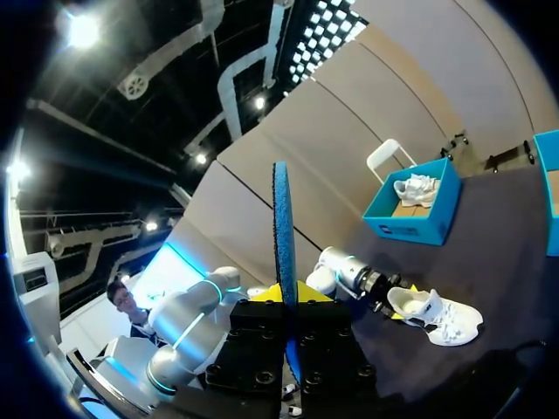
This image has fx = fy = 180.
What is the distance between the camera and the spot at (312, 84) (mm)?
Approx. 1699 mm
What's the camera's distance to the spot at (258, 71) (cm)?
Approx. 408.0 cm
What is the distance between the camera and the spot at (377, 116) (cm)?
Approx. 173.8 cm
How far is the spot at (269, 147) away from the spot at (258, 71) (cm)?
Approx. 421.1 cm
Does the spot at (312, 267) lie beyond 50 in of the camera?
Yes
